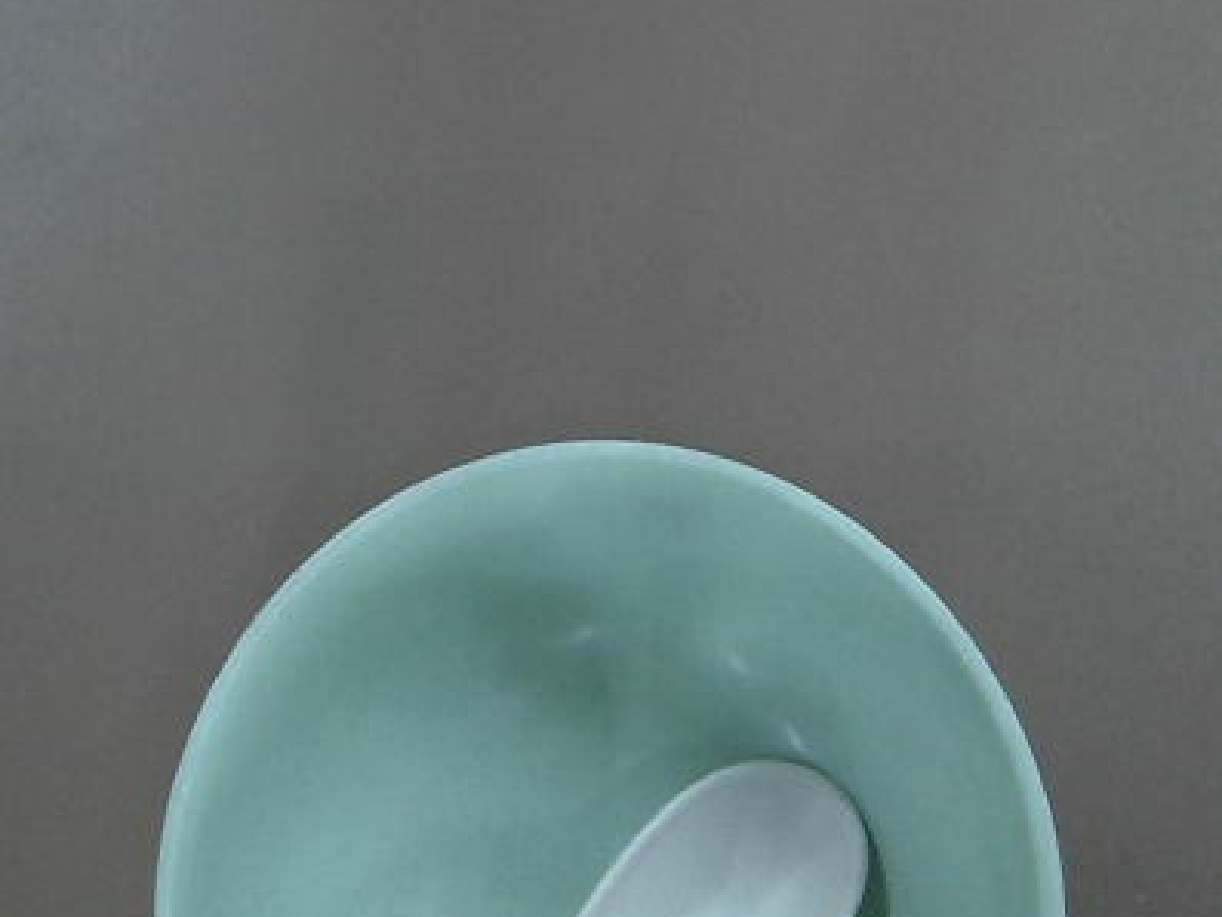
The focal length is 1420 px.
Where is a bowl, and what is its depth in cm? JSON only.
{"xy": [561, 632], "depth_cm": 26.4}
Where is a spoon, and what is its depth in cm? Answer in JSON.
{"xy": [737, 887], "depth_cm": 24.8}
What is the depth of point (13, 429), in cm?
34.3
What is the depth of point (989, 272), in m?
0.30
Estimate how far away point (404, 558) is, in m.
0.25
